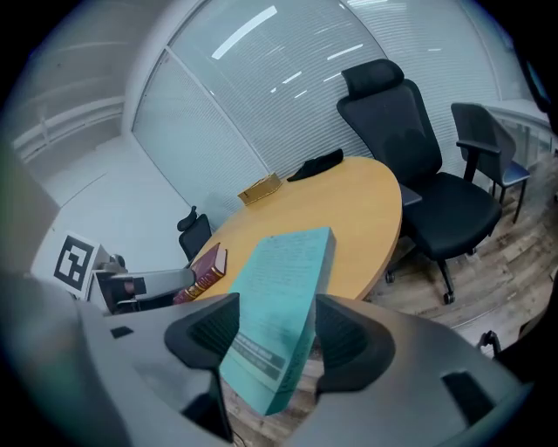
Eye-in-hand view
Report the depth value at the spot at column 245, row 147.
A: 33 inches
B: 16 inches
A
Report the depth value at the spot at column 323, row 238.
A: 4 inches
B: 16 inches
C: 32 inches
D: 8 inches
D
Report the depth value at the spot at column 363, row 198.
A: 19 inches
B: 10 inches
B
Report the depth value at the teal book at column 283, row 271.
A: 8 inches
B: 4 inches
A
